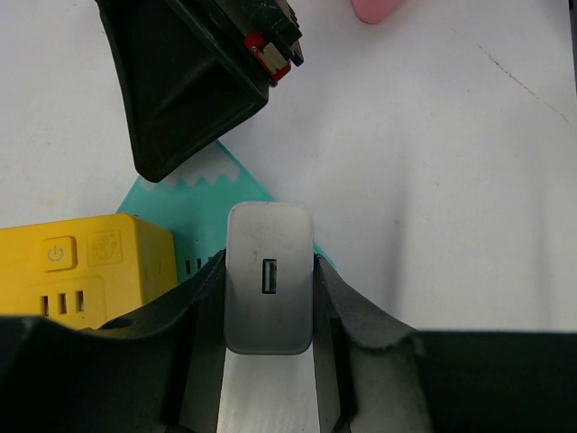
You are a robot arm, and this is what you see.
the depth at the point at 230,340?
The point at 230,340 lies at roughly 122 millimetres from the camera.
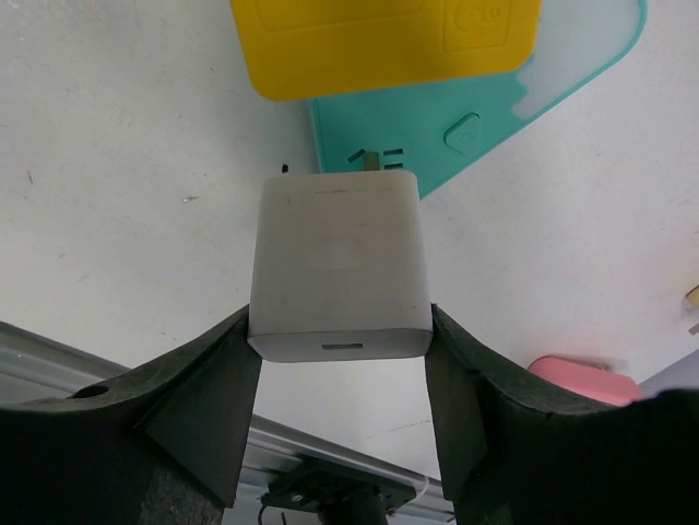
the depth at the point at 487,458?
The point at 487,458 lies at roughly 72 millimetres from the camera.
